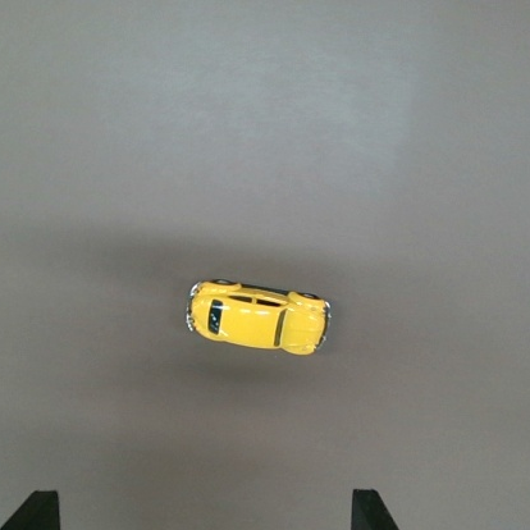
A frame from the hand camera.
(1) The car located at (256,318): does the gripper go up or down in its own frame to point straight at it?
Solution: Shift up.
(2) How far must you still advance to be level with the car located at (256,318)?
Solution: Still 0.21m.
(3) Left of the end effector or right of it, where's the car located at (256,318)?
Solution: right
